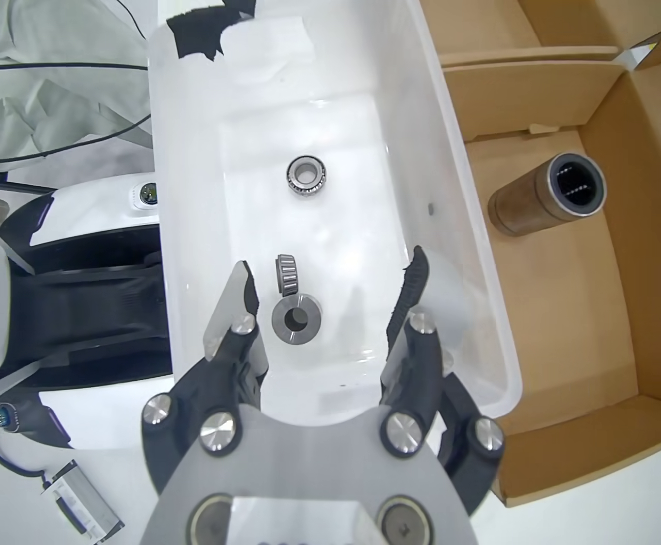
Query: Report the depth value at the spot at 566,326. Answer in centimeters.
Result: Around 21.9 centimeters.
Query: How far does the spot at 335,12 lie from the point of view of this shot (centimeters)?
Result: Close to 17.2 centimeters.
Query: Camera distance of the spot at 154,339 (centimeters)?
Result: It's about 53.5 centimeters away.
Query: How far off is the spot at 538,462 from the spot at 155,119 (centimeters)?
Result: Straight line: 37.1 centimeters.
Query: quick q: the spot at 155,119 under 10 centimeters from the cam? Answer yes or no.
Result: No
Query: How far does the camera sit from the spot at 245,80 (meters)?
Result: The depth is 0.217 meters.
